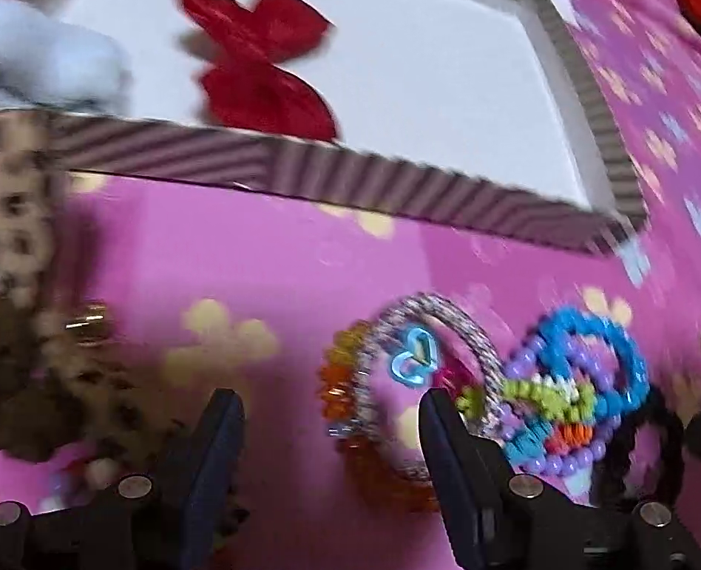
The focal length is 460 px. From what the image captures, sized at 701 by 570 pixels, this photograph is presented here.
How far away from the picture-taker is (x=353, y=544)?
135mm

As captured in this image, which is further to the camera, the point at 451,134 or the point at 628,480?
the point at 451,134

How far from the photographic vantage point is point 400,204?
0.183 metres

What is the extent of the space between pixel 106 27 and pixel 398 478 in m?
0.263

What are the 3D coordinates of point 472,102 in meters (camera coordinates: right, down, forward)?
(0.071, -0.105, 0.240)

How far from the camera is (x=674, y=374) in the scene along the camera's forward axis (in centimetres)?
20.7

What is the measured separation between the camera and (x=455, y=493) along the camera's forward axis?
0.276 feet

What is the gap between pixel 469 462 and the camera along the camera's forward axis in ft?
0.283

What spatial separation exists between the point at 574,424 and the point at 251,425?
0.420ft

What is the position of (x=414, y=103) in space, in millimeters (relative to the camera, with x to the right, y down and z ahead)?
(34, -95, 225)

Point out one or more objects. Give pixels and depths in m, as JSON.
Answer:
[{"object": "pale blue scrunchie", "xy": [36, 55], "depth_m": 0.130}, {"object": "striped-rim white tray", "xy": [407, 185], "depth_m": 0.169}, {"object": "red bow", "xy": [258, 59], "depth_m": 0.187}, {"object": "leopard-print bow", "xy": [15, 211], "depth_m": 0.098}]

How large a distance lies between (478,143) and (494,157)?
0.011 meters

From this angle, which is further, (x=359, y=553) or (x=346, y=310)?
(x=346, y=310)

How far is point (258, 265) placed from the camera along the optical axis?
168mm

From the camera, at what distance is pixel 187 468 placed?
8.0 cm

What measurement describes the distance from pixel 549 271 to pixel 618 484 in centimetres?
10.7

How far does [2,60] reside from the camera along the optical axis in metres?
0.114
